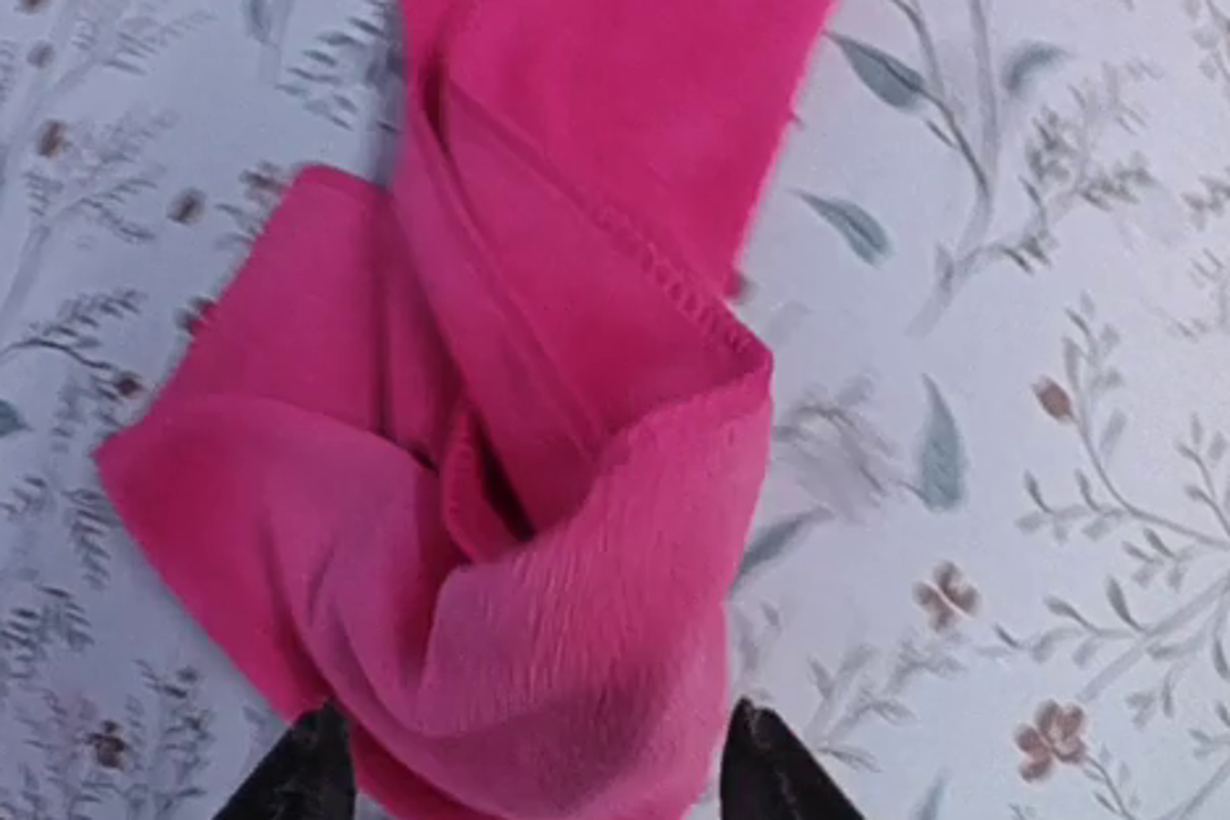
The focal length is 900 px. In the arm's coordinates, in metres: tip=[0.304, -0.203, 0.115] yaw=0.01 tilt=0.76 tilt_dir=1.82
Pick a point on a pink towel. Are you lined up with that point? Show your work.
Pink towel: pixel (442, 474)
Spot straight below the gripper: (617, 679)
Error right in the picture: about -0.048 m
Error up in the picture: about 0.042 m
Picture right, in the arm's axes = (cos(yaw), sin(yaw)) = (cos(0.01), sin(0.01)) = (1.000, 0.010)
Picture up, in the arm's axes = (-sin(yaw), cos(yaw)) = (-0.010, 1.000)
Move = error right * picture right + error up * picture up = -0.048 * (1.000, 0.010) + 0.042 * (-0.010, 1.000) = (-0.048, 0.042) m
Goal = tip + move = (0.304, -0.203) + (-0.048, 0.042) = (0.256, -0.161) m
Length of the move = sqrt((-0.048)^2 + 0.042^2) = 0.064 m
Lined up (within 0.02 m)? 0.064 >= 0.02, so no
